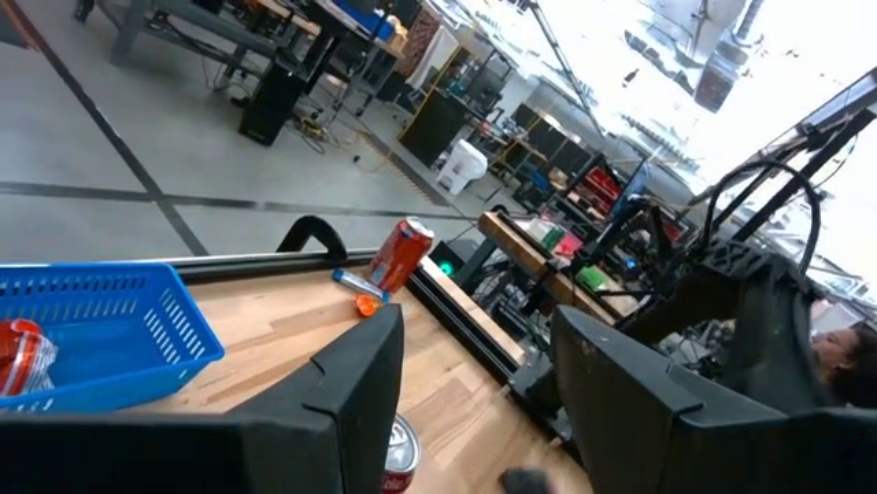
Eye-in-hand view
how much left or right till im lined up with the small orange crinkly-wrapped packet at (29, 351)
Left: 28.4 cm
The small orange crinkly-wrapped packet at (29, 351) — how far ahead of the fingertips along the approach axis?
15.4 cm
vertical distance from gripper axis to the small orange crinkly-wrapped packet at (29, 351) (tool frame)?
Down: 10.8 cm
